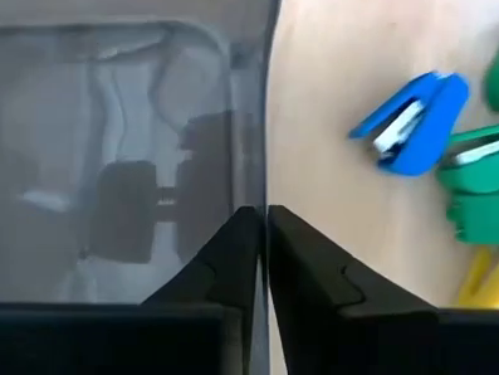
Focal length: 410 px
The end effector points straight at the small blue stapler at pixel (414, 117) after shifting 5.7 cm to the right and 1.9 cm up.
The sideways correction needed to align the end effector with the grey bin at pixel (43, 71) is 7.9 cm to the left.
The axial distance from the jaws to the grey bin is 6.1 cm.
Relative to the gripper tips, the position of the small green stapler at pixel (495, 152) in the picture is higher.
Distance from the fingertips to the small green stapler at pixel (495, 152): 9.4 cm.
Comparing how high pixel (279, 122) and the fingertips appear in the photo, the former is higher.
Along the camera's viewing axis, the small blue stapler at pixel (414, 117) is 14.0 cm out.
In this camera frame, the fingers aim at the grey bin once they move up.
